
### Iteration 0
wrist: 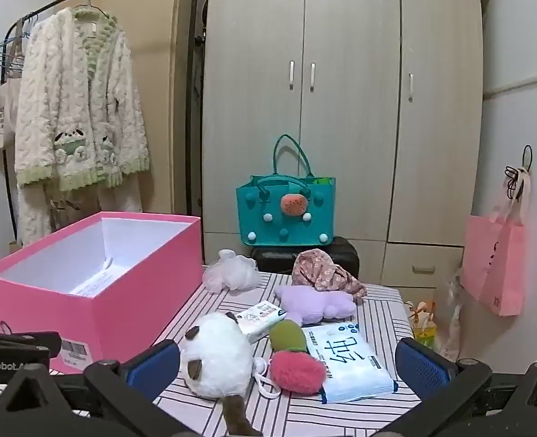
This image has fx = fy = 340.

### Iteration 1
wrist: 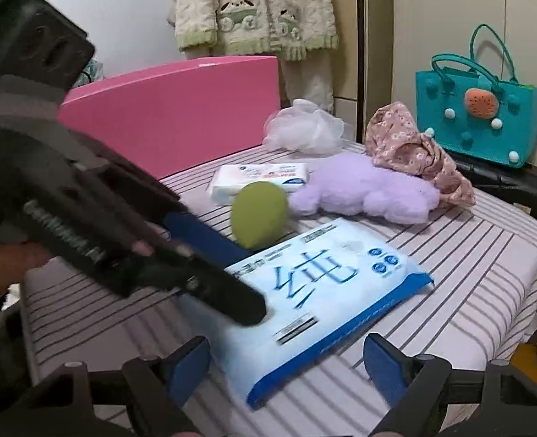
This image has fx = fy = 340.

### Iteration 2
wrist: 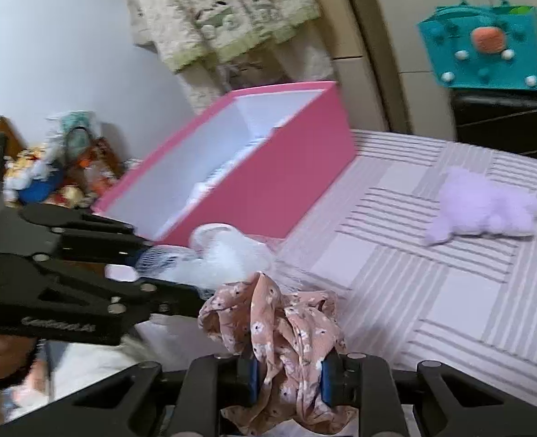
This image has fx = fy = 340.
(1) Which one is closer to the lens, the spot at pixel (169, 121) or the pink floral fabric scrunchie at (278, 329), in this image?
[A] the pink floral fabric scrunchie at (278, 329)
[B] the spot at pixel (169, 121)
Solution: A
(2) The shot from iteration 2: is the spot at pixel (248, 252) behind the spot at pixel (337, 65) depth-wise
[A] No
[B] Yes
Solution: A
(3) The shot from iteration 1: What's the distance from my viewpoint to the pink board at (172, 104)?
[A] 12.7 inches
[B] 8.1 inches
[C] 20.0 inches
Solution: A
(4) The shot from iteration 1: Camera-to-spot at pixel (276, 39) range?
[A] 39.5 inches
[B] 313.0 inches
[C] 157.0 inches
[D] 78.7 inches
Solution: A
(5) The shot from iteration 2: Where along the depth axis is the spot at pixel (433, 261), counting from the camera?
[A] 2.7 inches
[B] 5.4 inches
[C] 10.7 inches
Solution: C
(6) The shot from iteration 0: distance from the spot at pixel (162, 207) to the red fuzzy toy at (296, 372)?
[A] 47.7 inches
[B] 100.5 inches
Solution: A
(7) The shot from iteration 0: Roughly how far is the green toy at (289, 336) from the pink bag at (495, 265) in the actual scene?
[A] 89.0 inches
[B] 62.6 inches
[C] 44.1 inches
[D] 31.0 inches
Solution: D
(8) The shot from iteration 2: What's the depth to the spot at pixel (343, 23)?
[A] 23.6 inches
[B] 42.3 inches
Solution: B
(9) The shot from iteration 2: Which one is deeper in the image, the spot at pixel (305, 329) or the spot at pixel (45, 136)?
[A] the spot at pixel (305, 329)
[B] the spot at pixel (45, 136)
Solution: B
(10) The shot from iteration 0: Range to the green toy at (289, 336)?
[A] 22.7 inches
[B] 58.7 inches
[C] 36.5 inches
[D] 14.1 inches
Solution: D
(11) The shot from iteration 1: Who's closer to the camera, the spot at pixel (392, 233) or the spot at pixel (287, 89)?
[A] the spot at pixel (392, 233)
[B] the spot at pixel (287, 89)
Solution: A
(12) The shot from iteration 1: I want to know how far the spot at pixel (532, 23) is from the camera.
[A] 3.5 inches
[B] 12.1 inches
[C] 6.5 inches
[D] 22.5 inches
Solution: D
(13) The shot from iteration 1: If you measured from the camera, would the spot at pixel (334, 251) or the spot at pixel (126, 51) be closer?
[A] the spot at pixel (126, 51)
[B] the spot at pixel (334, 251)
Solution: B
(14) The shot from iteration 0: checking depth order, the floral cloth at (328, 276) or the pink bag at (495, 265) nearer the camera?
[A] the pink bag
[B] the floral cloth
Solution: B
